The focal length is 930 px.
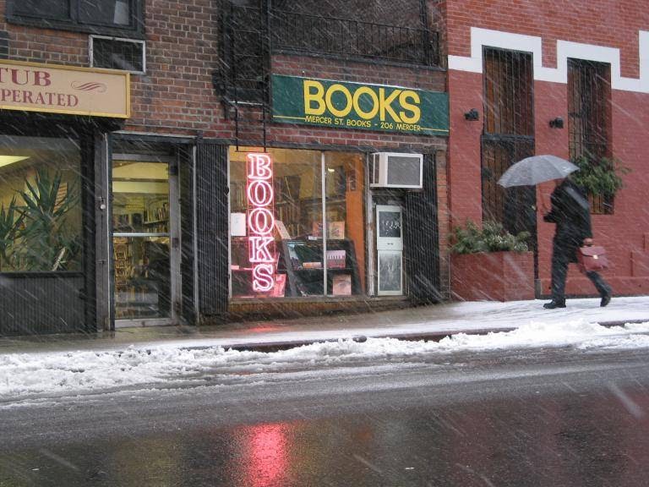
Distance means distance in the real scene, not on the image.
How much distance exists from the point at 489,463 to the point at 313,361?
472 centimetres

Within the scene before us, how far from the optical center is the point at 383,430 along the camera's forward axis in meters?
5.80

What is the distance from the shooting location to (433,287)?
645 inches

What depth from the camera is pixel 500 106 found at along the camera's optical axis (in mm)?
17766

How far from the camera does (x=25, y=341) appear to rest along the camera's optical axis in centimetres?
1221

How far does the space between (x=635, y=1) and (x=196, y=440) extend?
641 inches

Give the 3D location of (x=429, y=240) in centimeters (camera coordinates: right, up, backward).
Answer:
(186, 5, -1639)

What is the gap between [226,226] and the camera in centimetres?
1447

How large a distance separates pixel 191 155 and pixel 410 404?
27.8 ft

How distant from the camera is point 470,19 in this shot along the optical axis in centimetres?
1688

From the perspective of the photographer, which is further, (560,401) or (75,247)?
(75,247)

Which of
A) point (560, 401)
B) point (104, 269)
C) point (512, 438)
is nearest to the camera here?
point (512, 438)

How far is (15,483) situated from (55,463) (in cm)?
43

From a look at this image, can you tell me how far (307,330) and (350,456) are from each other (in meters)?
7.32

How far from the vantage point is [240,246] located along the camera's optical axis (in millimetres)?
14805

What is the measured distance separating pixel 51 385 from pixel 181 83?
7183mm

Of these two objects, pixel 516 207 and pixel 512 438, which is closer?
pixel 512 438

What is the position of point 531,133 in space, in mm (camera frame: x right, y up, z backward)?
(3945, 2097, -17672)

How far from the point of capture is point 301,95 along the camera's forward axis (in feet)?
49.4

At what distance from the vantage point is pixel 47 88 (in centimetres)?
1230

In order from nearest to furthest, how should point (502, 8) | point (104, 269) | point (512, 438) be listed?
point (512, 438)
point (104, 269)
point (502, 8)

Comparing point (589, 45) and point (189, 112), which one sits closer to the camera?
point (189, 112)

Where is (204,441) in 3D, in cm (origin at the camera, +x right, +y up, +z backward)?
(-72, -119, -560)
